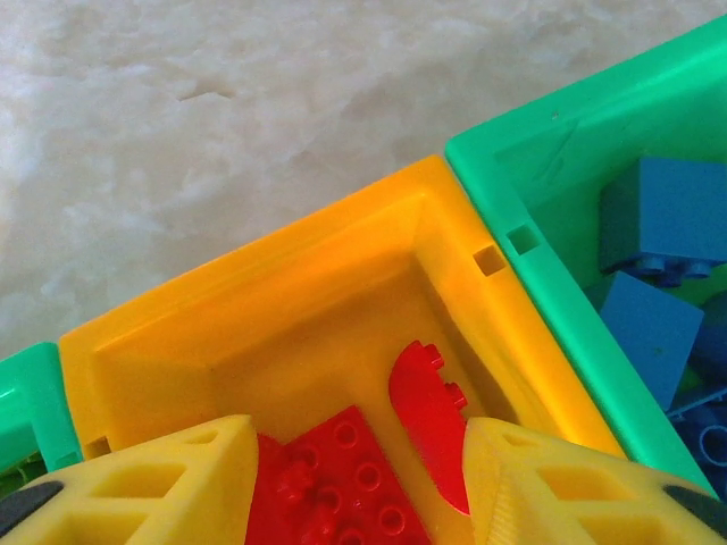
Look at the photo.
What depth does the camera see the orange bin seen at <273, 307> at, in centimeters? 15.5
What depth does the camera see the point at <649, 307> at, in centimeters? 15.4
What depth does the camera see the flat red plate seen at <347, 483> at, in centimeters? 15.8
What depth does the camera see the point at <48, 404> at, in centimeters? 11.7
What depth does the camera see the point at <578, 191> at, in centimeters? 19.9
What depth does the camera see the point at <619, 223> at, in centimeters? 17.7
